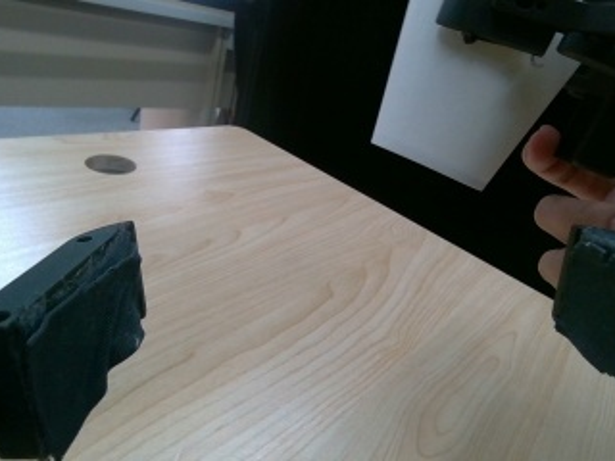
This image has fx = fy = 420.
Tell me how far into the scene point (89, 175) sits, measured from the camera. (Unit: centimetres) ~40.1 centimetres
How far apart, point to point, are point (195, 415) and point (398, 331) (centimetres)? ~16.6 centimetres
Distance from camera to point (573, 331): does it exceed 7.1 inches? no
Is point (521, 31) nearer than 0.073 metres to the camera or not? no
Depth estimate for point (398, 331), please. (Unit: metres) ~0.318 metres
